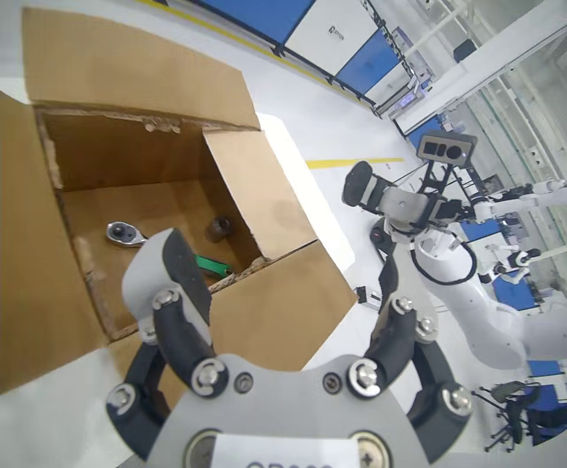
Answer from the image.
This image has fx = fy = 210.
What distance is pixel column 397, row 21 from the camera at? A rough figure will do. 4065mm
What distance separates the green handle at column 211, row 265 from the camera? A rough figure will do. 363mm
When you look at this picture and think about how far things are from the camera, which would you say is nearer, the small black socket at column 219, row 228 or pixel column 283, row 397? Pixel column 283, row 397
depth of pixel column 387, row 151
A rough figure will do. 3849mm
